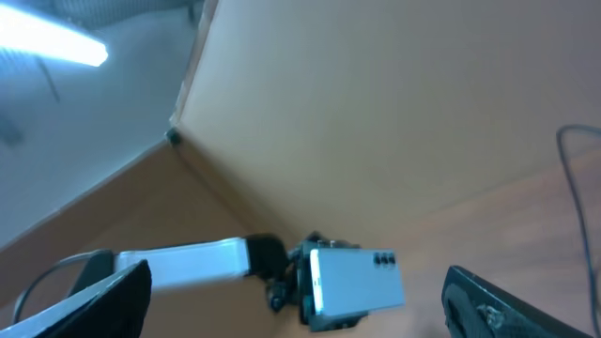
Operator: In this image, how far are the gripper's fingertips from the phone? In centimetres, please.
Robot: 28.7 centimetres.
